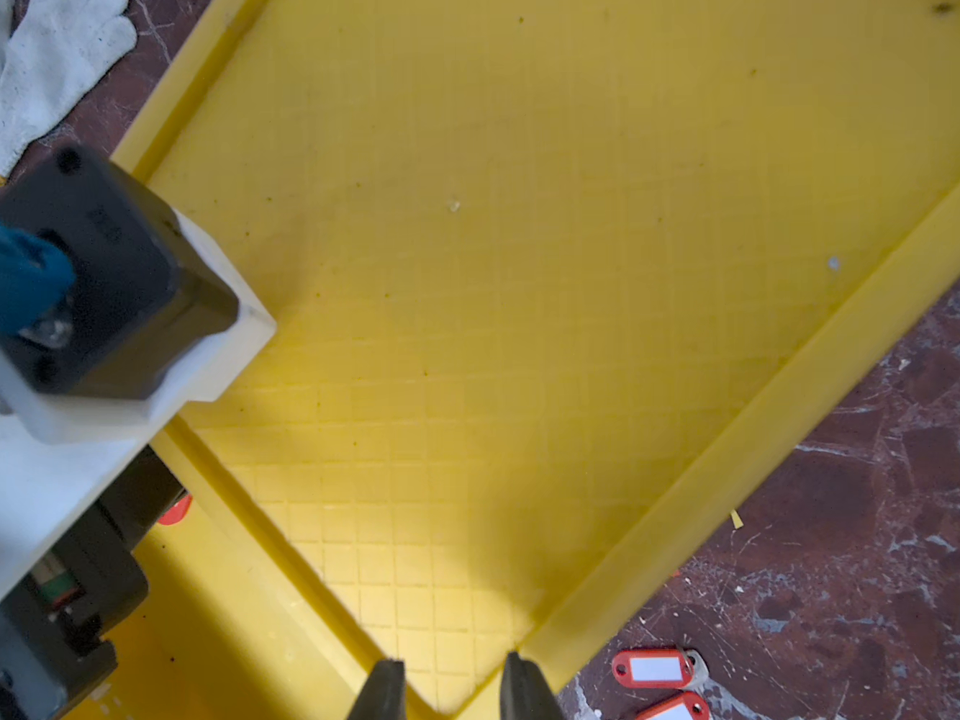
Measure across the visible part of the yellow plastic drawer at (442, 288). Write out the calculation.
Actual size: about 18.0 cm
Endpoints: (188, 42), (703, 539)
Size in pixels = sqrt((703 - 188)^2 + (539 - 42)^2) = 716 px
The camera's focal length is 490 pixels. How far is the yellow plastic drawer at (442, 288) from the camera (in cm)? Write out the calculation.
Distance from the camera = focal length * actual size / size in pixels = 490 * 18.0 / 716 = 12.3 cm
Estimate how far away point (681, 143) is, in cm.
11.1
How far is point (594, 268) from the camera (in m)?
0.115
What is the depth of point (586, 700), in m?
0.326
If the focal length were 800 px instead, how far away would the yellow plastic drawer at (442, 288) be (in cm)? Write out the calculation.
Distance from the camera = focal length * actual size / size in pixels = 800 * 18.0 / 716 = 20.1 cm
